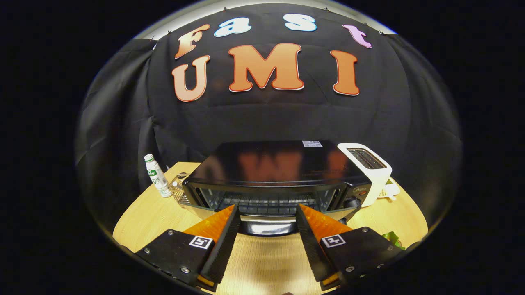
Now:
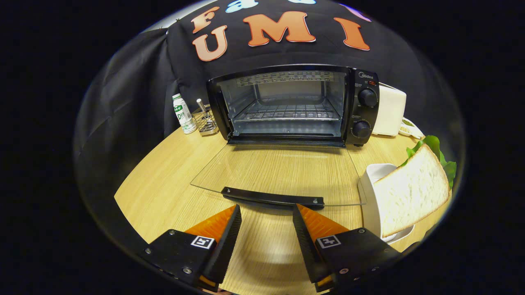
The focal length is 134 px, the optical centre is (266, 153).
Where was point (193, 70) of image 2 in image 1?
[170, 107]
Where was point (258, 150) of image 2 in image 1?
[242, 239]
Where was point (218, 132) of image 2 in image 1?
[195, 208]
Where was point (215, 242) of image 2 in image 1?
on the gripper
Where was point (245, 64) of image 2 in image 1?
[223, 113]
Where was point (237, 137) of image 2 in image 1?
hidden
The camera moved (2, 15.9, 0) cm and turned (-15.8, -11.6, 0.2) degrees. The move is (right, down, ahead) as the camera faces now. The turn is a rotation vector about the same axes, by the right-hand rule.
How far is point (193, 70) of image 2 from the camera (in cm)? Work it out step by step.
In image 1: (170, 107)
Lens distortion: too large to triangulate
Depth by eye ≈ 62.4 cm
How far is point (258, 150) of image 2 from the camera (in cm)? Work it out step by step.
In image 1: (242, 239)
Lens distortion: too large to triangulate
Depth by eye ≈ 30.2 cm
